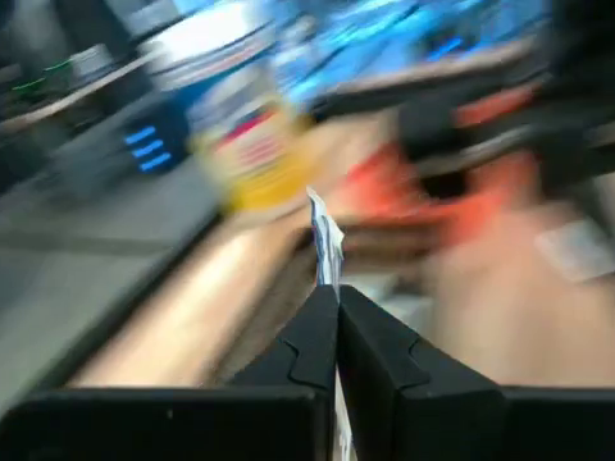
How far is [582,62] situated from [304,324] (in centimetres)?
15.4

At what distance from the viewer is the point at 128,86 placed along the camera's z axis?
3378 mm

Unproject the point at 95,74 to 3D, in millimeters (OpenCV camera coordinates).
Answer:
(-1703, -1249, 3280)

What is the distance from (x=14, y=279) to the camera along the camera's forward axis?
2768 mm

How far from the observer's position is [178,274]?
17.44 inches

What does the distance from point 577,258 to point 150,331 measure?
35.0cm

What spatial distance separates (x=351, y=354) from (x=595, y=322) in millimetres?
225

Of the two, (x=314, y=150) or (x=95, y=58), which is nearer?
(x=314, y=150)

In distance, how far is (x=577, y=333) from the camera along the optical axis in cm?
24.0

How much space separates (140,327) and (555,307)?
1.123ft

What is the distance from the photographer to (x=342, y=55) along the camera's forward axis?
137.73 inches

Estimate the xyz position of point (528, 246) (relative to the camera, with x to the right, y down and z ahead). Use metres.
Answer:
(0.162, 0.012, 0.307)

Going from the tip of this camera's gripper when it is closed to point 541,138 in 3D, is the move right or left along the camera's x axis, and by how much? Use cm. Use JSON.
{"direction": "right", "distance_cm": 8.0}

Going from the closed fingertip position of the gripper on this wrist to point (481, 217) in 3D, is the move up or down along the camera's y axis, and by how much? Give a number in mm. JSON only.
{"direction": "up", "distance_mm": 31}

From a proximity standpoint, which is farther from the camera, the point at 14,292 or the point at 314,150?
the point at 14,292

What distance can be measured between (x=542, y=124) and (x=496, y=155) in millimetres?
19

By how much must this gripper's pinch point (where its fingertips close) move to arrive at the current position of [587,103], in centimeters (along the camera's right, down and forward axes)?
(10.0, -6.9, 5.1)

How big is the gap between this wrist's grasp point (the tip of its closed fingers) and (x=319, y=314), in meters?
0.03

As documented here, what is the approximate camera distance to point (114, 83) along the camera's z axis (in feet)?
10.95

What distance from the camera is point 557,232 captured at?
310mm

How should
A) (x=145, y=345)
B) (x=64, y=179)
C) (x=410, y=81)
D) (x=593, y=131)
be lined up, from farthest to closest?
(x=64, y=179), (x=410, y=81), (x=145, y=345), (x=593, y=131)

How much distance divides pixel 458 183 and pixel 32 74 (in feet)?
12.64

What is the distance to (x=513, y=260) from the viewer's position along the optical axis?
30.2cm

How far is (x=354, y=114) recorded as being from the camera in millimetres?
645

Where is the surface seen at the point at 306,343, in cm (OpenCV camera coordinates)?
(0.0, 2.0, 7.2)

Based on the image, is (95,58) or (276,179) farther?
(95,58)

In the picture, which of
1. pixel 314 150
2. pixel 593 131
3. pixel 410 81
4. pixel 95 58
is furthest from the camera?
pixel 95 58
